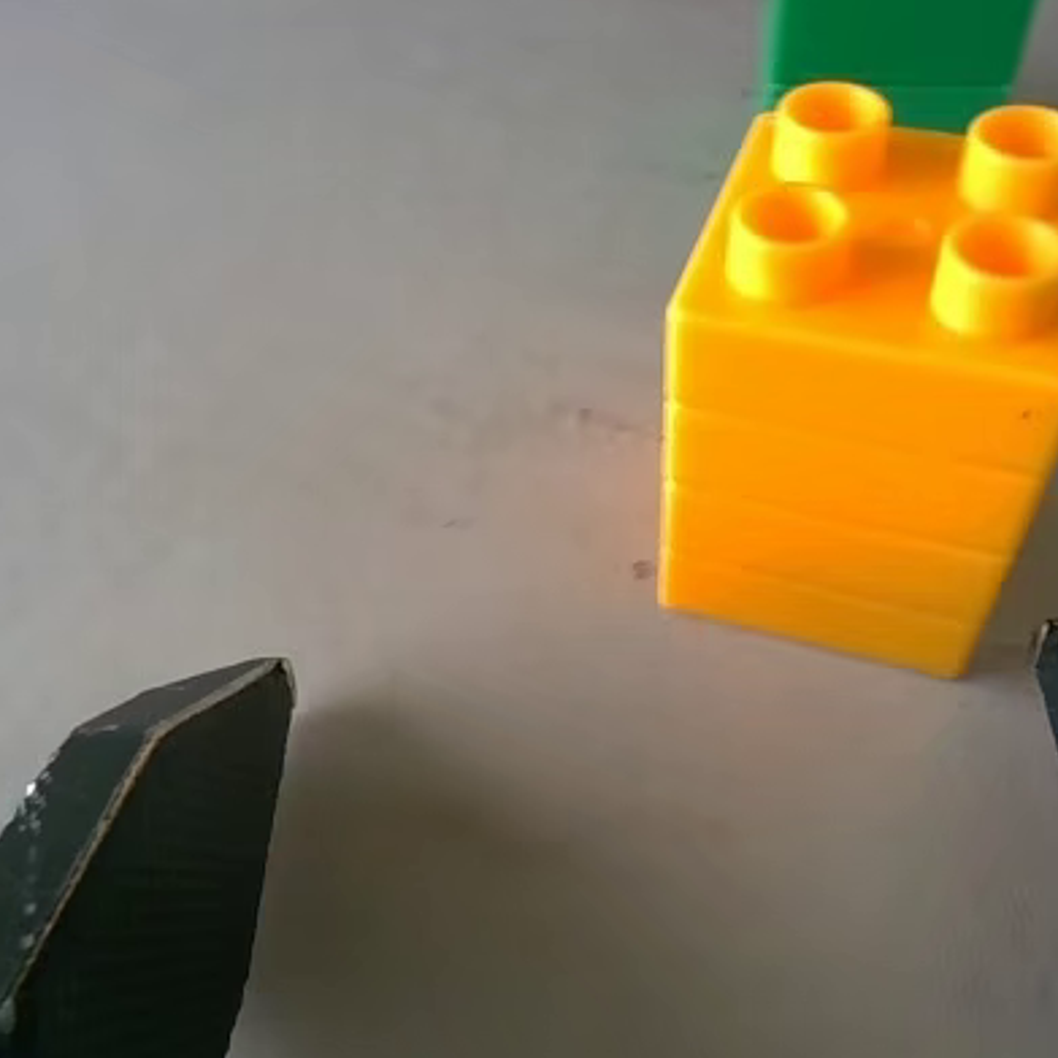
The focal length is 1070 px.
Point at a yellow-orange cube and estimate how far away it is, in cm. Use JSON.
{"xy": [891, 369], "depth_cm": 8.2}
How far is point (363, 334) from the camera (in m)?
0.137
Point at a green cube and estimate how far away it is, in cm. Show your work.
Pixel: (902, 36)
Edge pixels: (764, 54), (1021, 54)
Apparent size = 1021 − 764 = 257 px
Physical size ≈ 3.3 cm
Depth = focal length × physical size ÷ apparent size = 1070 × 3.3 ÷ 257 = 13.7 cm
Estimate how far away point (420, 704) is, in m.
0.107
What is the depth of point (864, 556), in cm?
9.5
